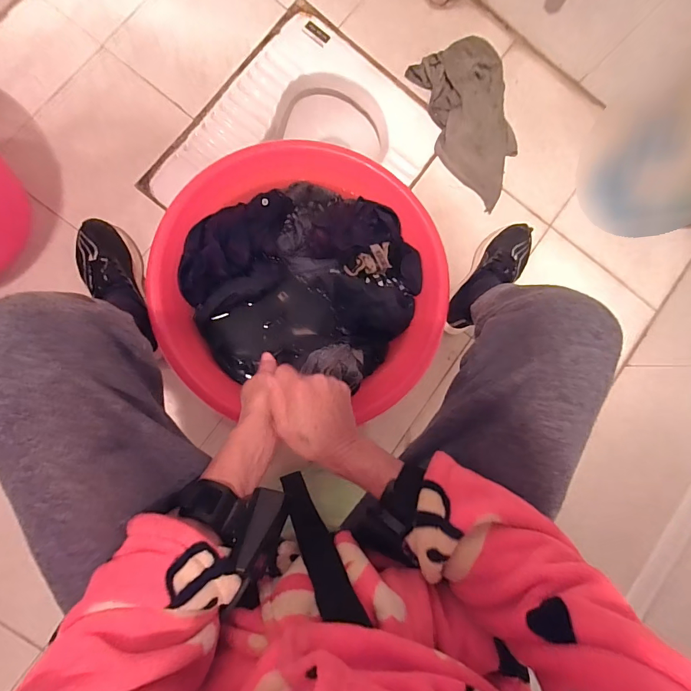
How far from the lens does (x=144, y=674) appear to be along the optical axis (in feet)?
0.837

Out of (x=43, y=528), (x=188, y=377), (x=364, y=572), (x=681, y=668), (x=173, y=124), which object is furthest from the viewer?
(x=173, y=124)

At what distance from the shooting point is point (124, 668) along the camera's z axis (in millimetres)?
249

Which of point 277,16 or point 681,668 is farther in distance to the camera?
point 277,16

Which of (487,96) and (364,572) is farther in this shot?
(487,96)

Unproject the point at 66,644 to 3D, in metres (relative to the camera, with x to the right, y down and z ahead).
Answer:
(-0.184, 0.196, 0.265)

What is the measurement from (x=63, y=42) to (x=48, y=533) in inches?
35.88

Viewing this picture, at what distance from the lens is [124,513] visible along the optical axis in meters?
0.323

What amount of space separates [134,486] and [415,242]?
57.3 centimetres

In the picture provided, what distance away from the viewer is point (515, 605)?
29.2 centimetres

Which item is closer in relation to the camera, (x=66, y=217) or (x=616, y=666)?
(x=616, y=666)

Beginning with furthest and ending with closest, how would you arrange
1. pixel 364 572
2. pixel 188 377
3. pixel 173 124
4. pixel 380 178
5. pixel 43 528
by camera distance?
pixel 173 124
pixel 380 178
pixel 188 377
pixel 364 572
pixel 43 528

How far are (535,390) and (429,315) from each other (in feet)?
1.125

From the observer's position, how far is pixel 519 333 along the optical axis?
15.16 inches

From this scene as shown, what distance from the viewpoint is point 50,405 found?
0.281m

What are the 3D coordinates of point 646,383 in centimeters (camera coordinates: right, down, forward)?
(61.4, 7.8, 82.0)

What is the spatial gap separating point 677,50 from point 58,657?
1212 millimetres

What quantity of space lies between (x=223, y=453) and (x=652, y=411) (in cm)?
79.0

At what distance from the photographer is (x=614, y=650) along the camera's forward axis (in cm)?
24.6

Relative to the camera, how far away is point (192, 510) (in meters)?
0.342

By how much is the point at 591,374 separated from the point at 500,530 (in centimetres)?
15.5

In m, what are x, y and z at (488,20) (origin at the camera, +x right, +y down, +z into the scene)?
(0.318, -0.721, 0.893)

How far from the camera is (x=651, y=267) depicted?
35.95 inches
